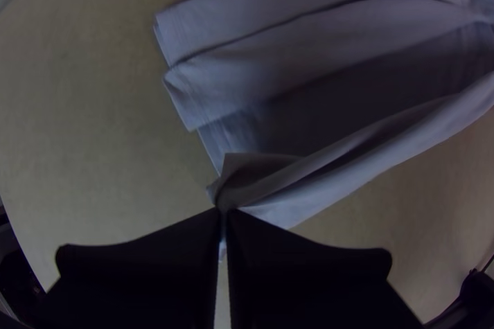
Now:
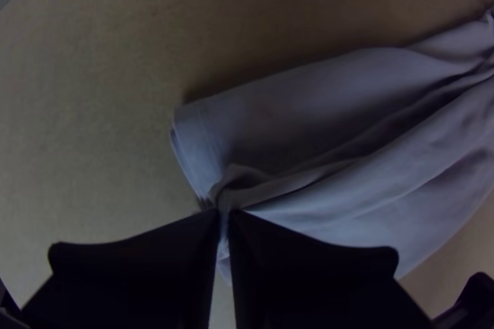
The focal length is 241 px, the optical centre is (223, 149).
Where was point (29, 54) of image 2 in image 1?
[62, 1]
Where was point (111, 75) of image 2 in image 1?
[121, 5]
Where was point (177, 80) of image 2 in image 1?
[163, 4]
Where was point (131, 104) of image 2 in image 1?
[133, 19]
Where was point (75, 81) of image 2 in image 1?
[96, 11]
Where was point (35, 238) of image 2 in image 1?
[43, 130]
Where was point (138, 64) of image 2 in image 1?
out of view
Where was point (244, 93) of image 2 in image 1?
[203, 5]
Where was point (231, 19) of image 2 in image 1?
out of view
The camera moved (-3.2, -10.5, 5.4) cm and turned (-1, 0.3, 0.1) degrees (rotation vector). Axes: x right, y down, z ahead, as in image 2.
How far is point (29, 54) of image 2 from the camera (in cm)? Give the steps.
In image 1: (62, 1)
Lens distortion: too large to triangulate
Depth by eye ≈ 14.7 cm
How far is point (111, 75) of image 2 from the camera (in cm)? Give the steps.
In image 1: (121, 5)
Lens distortion: too large to triangulate
Depth by eye ≈ 14.7 cm
